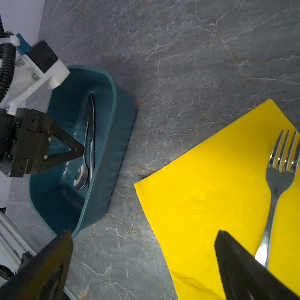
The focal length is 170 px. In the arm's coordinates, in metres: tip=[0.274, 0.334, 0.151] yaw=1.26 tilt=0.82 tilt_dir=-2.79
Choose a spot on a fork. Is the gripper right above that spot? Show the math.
Fork: pixel (279, 176)
Where the gripper would land: (203, 202)
Error right in the picture ≈ 0.077 m
Error up in the picture ≈ 0.030 m
Picture right, in the arm's axes = (cos(yaw), sin(yaw)) = (cos(1.26), sin(1.26)) = (0.306, 0.952)
Picture up, in the arm's axes = (-sin(yaw), cos(yaw)) = (-0.952, 0.306)
Move = error right × picture right + error up × picture up = 0.077 × (0.306, 0.952) + 0.030 × (-0.952, 0.306) = (-0.005, 0.082) m
Target = tip + move = (0.274, 0.334) + (-0.005, 0.082) = (0.269, 0.416) m
Distance to move = √((-0.005)² + 0.082²) = 0.082 m
Lined up (within 0.02 m)? 0.082 ≥ 0.02, so no
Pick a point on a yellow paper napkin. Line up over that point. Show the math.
Yellow paper napkin: pixel (238, 198)
Where the gripper would land: (203, 202)
Error right in the picture ≈ 0.039 m
Error up in the picture ≈ 0.007 m
Picture right, in the arm's axes = (cos(yaw), sin(yaw)) = (cos(1.26), sin(1.26)) = (0.306, 0.952)
Picture up, in the arm's axes = (-sin(yaw), cos(yaw)) = (-0.952, 0.306)
Move = error right × picture right + error up × picture up = 0.039 × (0.306, 0.952) + 0.007 × (-0.952, 0.306) = (0.005, 0.039) m
Target = tip + move = (0.274, 0.334) + (0.005, 0.039) = (0.279, 0.373) m
Distance to move = √(0.005² + 0.039²) = 0.039 m
Lined up already (within 0.02 m)? 0.039 ≥ 0.02, so no
